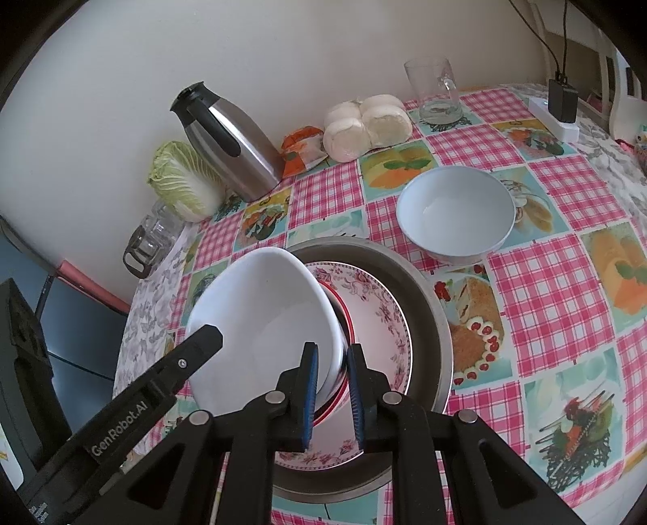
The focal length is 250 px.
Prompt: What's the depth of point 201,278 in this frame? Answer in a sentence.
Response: Seen from the camera, point 201,278 lies at a depth of 43.5 centimetres.

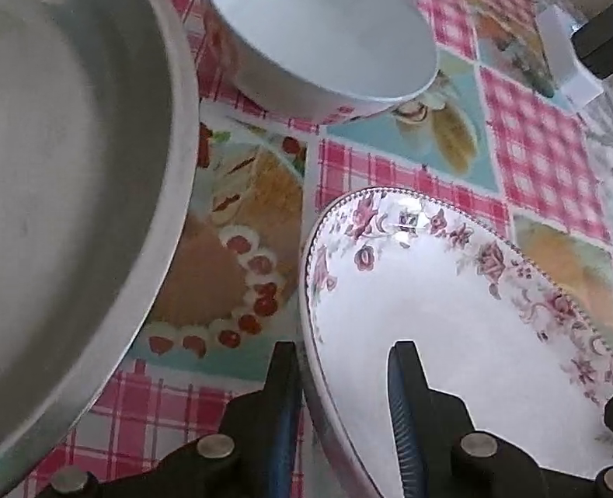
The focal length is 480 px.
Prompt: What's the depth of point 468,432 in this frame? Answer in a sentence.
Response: Seen from the camera, point 468,432 lies at a depth of 8.5 centimetres.

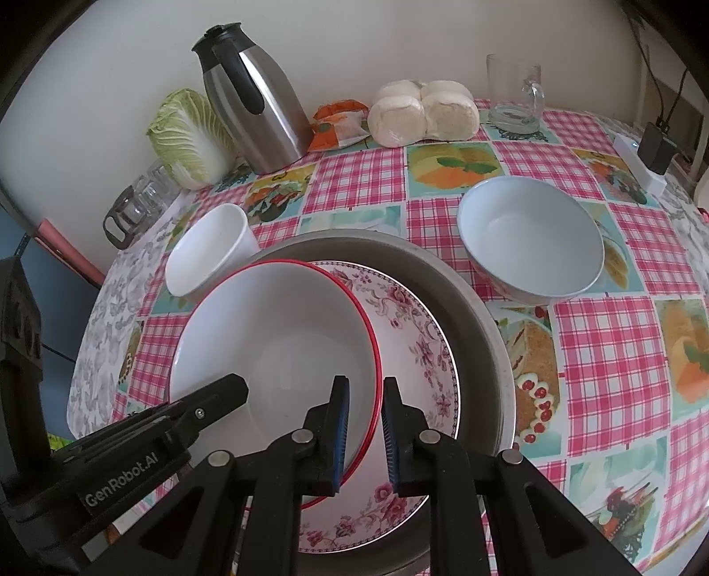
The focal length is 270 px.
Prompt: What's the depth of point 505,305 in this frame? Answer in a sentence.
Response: Seen from the camera, point 505,305 lies at a depth of 19.0 centimetres.

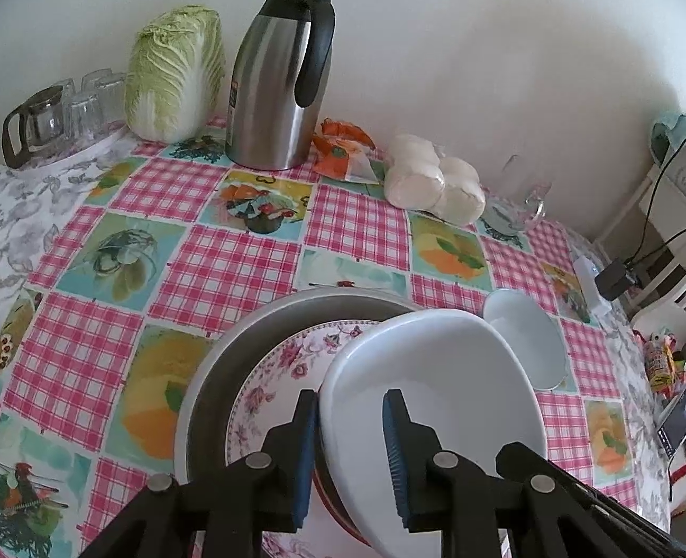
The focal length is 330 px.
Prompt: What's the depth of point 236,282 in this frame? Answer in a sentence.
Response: Seen from the camera, point 236,282 lies at a depth of 29.3 centimetres.

